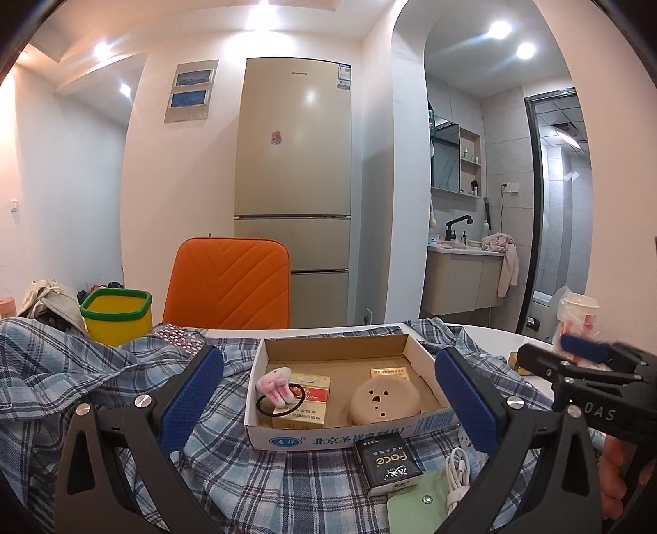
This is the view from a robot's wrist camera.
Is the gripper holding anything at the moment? No, its jaws are open with nothing gripped between them.
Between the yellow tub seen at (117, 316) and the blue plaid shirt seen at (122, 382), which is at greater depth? I'd go with the yellow tub.
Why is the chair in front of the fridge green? It isn't green; it's orange.
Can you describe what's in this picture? An open gripper faces a shallow open box of small items on a blue plaid cloth on a table, with an orange chair, a tall fridge and a bathroom area behind.
